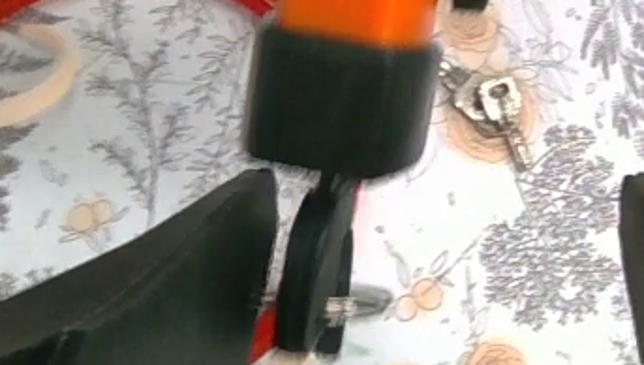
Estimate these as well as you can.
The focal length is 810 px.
what is distance of the spot at (487, 241) to the camera
Reply in plain English. In camera coordinates, the spot at (487, 241) has a depth of 13.0 inches.
Checking: how far is the spot at (2, 53) from my camera right now? Reply in plain English. From where the picture was taken, the spot at (2, 53) is about 13.1 inches away.
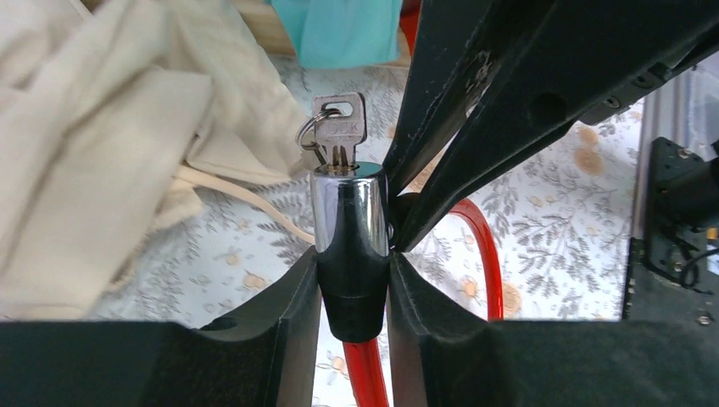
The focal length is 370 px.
what is distance of the spot at (587, 179) to the camera
Reply in plain English. In camera coordinates, the spot at (587, 179) has a depth of 16.7 inches.
Checking: how far is the spot at (139, 201) from my camera right now? Reply in plain English. From where the picture was taken, the spot at (139, 201) is about 9.7 inches away.
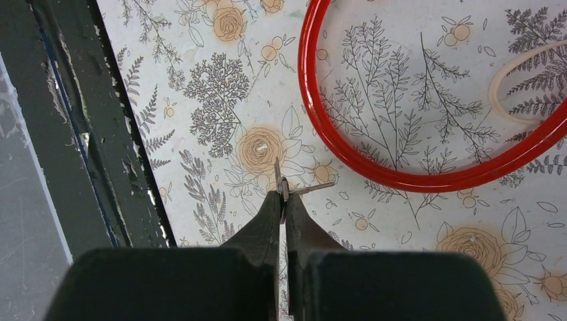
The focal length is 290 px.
what is distance of the spot at (66, 262) to the camera
Reply in plain English. In camera coordinates, the spot at (66, 262) has a depth of 11.9 inches.
Checking: how far is the spot at (422, 218) from my camera right now? Reply in plain English. From where the picture was taken, the spot at (422, 218) is about 8.3 inches away.
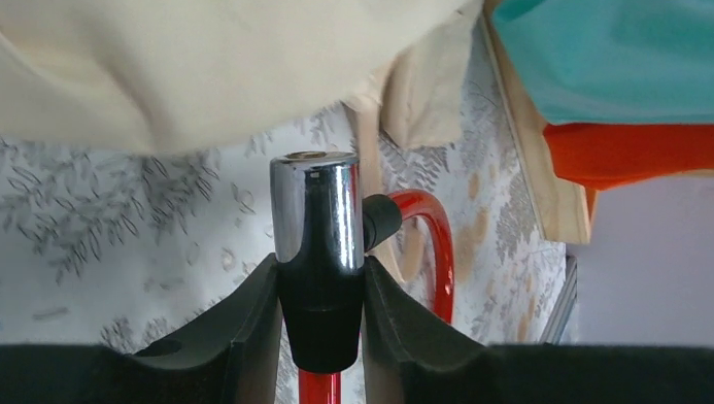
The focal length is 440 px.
what is distance of the spot at (268, 222) to the camera
Reply in plain English. In camera coordinates, the spot at (268, 222) has a depth of 7.0 inches.
Checking: how far is the spot at (241, 101) from my camera right now? Reply in plain English. From where the picture was taken, the spot at (241, 101) is about 3.6 inches away.
